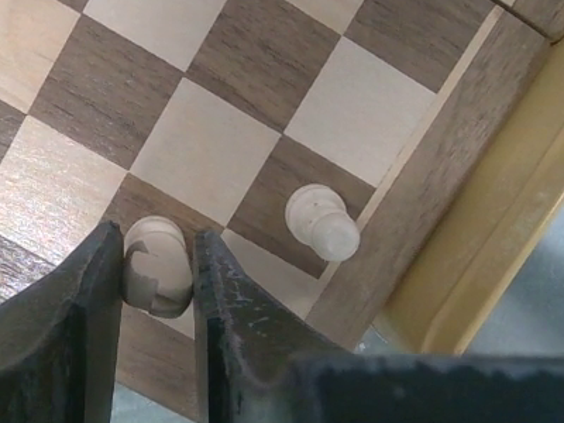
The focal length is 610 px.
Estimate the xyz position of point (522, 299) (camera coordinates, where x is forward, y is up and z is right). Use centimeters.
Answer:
(21.4, -2.8, 7.6)

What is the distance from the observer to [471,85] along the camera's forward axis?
0.170 metres

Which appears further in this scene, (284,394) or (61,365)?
(61,365)

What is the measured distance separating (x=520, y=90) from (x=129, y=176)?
10.8 centimetres

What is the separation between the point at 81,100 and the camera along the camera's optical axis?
0.152 m

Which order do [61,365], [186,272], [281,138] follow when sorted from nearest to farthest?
[61,365]
[186,272]
[281,138]

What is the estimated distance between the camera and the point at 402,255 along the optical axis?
179mm

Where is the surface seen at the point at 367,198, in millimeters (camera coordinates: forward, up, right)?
(173, 4, 23)

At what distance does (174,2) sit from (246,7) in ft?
0.061

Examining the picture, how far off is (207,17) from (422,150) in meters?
0.068

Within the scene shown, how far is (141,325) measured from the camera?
170mm

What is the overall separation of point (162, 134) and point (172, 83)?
1.4 centimetres

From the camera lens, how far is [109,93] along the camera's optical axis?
0.500 ft

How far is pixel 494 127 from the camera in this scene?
6.87 inches

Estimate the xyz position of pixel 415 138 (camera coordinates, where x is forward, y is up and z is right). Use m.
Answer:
(0.171, 0.020, 0.035)

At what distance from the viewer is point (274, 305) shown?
0.098 m

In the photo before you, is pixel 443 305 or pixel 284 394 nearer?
pixel 284 394

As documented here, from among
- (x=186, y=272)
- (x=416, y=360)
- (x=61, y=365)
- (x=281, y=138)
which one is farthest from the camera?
(x=281, y=138)

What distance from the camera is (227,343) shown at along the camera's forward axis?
3.22 inches

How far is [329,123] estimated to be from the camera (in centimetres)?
16.6

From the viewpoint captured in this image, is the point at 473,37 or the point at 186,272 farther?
the point at 473,37

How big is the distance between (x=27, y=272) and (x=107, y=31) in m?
0.069
